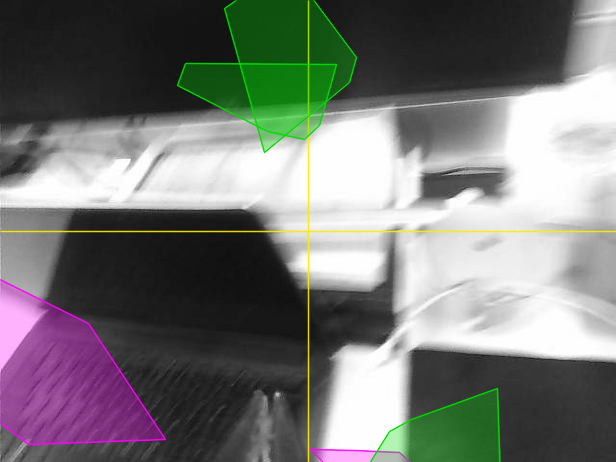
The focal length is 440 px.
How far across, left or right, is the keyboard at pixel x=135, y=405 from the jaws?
left: 14.3 cm
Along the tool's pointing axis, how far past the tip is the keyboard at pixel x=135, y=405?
~17.2 cm
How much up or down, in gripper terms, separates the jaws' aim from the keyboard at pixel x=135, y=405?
down: 23.7 cm
